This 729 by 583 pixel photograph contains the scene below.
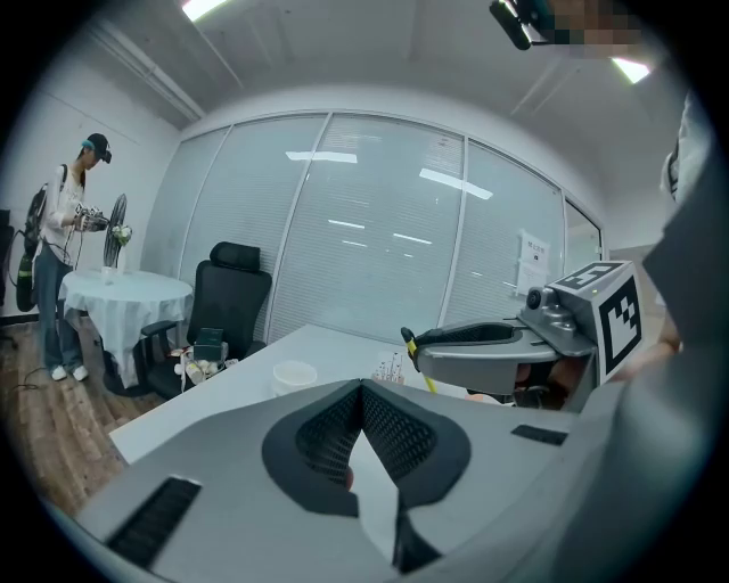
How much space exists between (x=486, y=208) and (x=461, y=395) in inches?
47.28

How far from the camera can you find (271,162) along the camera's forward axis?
1.065 m

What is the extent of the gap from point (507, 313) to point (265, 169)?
83.11 inches

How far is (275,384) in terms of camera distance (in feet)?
1.049

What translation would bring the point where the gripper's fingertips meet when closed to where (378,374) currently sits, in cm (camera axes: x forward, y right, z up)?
(39.5, 3.6, -20.4)

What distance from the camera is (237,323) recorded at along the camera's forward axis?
3.070ft

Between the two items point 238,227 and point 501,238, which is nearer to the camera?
point 501,238

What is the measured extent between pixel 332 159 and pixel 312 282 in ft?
2.929

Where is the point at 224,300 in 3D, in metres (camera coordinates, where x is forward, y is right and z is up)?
(0.922, -0.890, -0.054)

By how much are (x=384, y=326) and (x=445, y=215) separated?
0.824 m

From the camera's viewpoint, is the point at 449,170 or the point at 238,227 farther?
the point at 238,227

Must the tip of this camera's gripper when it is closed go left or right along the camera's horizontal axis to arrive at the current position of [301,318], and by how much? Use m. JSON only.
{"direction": "left", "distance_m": 0.421}

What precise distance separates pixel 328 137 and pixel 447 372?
5.205 ft

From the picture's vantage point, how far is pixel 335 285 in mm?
1060

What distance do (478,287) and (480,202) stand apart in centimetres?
61.3

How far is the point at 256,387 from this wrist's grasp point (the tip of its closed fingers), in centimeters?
43.6

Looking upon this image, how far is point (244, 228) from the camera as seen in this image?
108.7 centimetres

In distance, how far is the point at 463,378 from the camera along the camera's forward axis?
0.109 m

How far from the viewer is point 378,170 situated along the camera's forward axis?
102.8 cm

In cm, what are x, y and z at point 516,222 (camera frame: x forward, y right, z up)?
(99.7, 114.7, 52.2)

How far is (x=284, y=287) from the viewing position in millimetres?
1079

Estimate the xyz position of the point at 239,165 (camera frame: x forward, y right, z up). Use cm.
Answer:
(108.0, -106.6, 107.9)

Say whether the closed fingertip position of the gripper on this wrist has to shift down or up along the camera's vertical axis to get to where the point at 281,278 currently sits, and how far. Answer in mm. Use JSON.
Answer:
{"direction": "up", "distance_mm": 141}

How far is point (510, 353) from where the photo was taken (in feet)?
0.312
